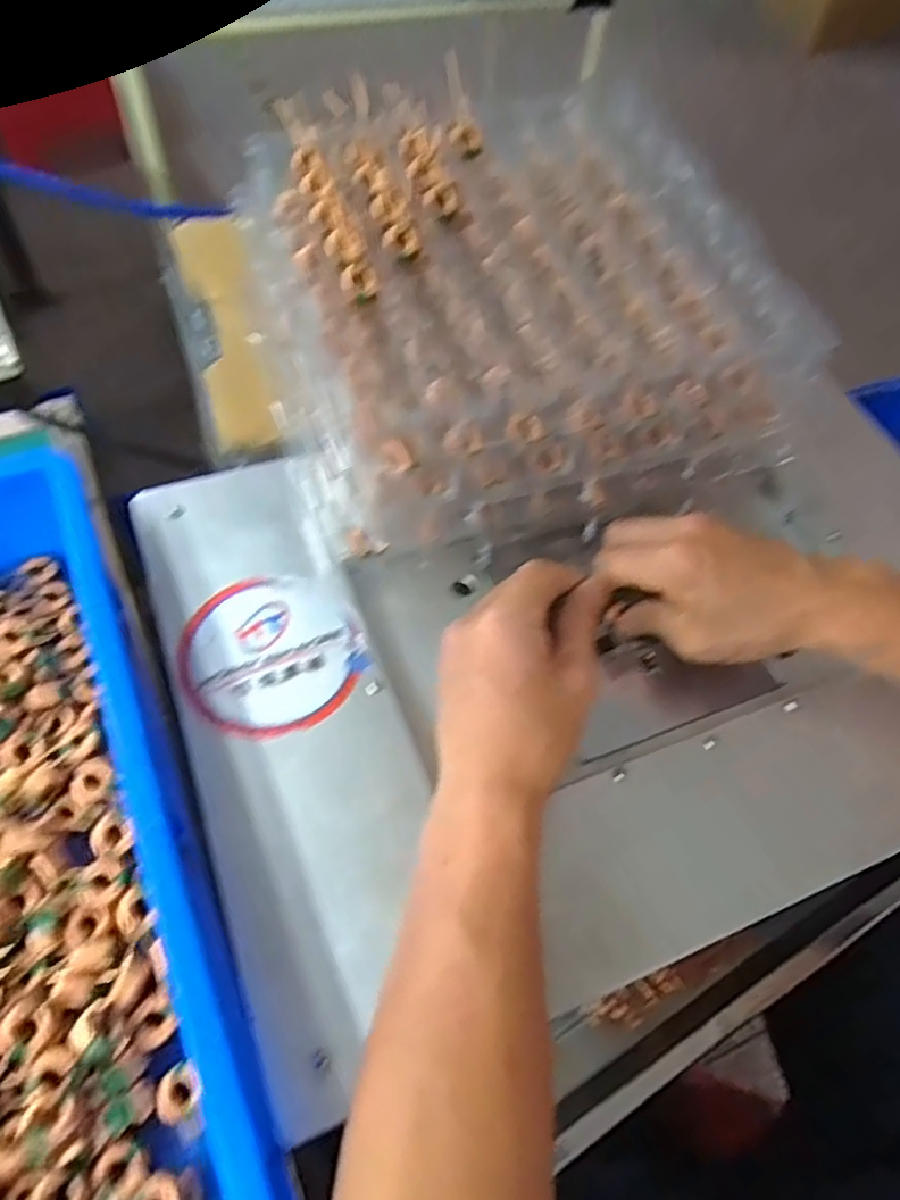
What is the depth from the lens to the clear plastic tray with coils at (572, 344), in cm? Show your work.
Edge pixels: (266, 336), (833, 336)
Actual size across the view ≈ 37.1 cm
Size in pixels = 833 − 266 = 567 px
Focal length ≈ 730 px
Distance from the camera = focal length × actual size / size in pixels = 730 × 37.1 / 567 = 47.8 cm
